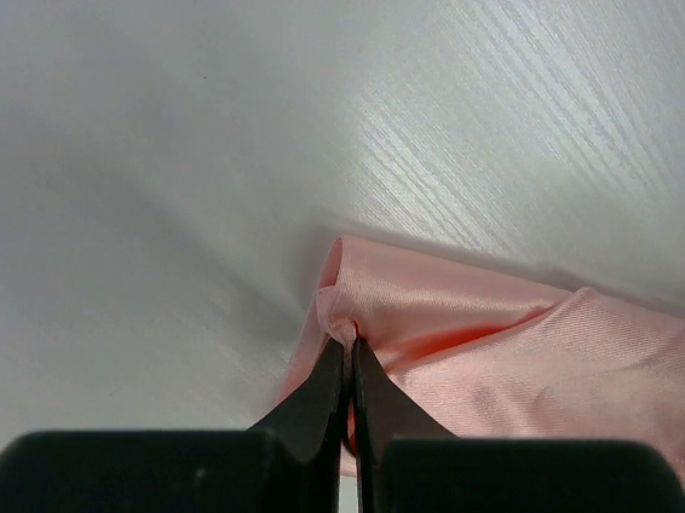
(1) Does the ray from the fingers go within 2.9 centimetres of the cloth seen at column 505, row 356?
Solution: no
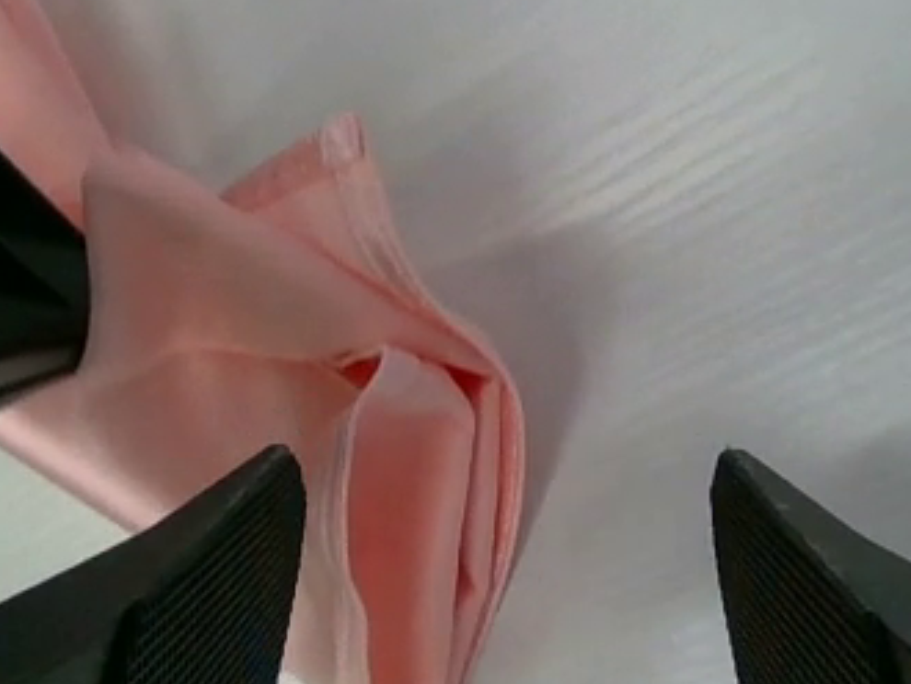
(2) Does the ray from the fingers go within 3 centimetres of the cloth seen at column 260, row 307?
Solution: no
